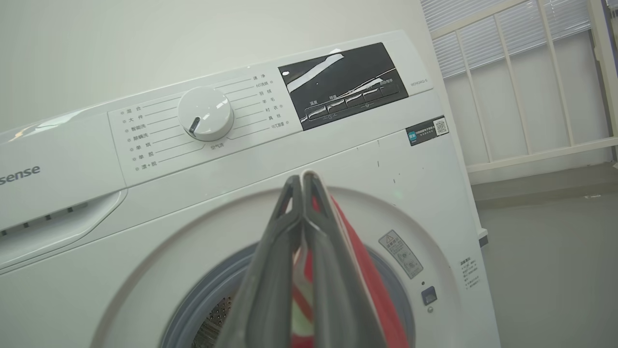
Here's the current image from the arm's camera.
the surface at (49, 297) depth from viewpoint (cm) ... 22.1
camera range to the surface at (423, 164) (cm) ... 31.5
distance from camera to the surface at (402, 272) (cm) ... 33.5
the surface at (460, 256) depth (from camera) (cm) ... 33.4
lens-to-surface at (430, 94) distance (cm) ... 31.8
